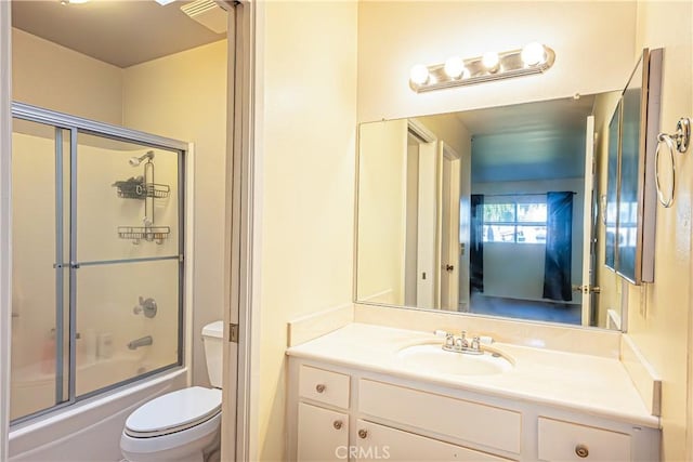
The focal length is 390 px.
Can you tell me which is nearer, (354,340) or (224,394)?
(224,394)

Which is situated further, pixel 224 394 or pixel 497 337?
pixel 497 337

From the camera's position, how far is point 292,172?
1.61 m

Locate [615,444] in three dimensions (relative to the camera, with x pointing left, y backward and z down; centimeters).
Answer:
(-78, -112, 62)

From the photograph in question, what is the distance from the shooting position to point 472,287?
1.87 m

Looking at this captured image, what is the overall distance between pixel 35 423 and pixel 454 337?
219 cm

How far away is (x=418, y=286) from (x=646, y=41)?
133cm

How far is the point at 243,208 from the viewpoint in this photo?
1404 millimetres

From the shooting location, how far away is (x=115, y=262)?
258 centimetres

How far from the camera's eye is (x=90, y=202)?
8.02 feet

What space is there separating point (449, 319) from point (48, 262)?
7.47 feet

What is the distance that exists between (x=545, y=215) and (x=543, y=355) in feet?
1.96

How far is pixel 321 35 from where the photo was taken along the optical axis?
1774 millimetres

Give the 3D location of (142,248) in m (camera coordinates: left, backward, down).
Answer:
(1.42, -2.70, 0.12)

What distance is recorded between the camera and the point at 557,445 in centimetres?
118

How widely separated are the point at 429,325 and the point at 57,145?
2.28 m

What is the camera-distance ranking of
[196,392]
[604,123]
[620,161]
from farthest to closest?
[196,392]
[604,123]
[620,161]

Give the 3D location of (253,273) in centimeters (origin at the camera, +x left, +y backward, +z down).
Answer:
(34, -141, 15)

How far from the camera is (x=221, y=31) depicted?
7.23ft

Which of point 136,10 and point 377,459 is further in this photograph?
point 136,10

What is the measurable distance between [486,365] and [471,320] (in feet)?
0.81

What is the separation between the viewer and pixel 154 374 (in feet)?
8.68

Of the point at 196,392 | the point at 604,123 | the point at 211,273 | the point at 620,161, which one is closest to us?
the point at 620,161
